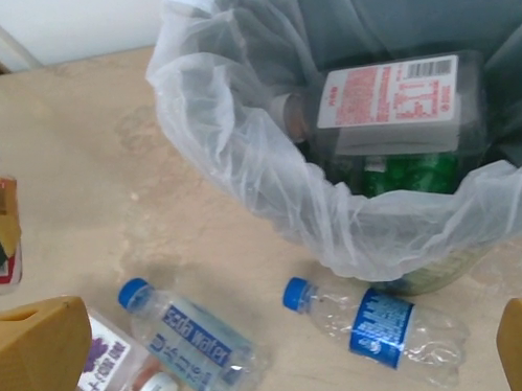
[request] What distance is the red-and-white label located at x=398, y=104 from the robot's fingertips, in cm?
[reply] 20.7 cm
